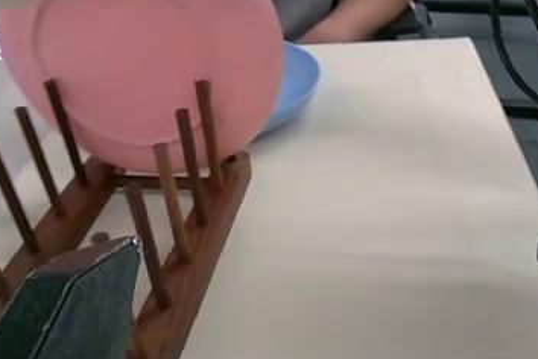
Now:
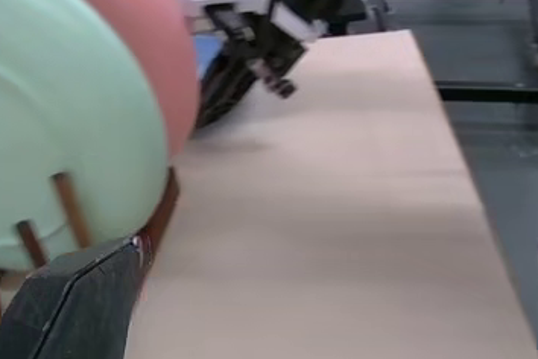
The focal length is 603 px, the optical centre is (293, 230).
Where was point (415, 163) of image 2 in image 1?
[478, 160]
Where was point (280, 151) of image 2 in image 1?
[346, 141]
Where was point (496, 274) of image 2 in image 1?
out of view
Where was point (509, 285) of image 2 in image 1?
out of view
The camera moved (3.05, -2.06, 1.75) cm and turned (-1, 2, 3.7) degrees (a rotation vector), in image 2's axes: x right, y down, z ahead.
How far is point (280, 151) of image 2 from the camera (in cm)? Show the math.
Match in image 1: (346, 141)
Lens distortion: small
Without the rotation = (346, 141) rotated by (1, -2, -3.7) degrees = (319, 128)
Parallax in x = 319 - 280 = 39 px
Pixels from centre = 319 - 293 = 26 px
Depth = (focal length * move right - pixels from centre * move ahead) / parallax = (603 * 3.05 - 26 * 1.75) / 39 = (1839.15 - 45.5) / 39 = 1793.65 / 39 = 46.0 cm
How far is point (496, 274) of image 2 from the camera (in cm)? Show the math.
Match in image 1: out of view, so can't triangulate
Depth ≈ 34.3 cm
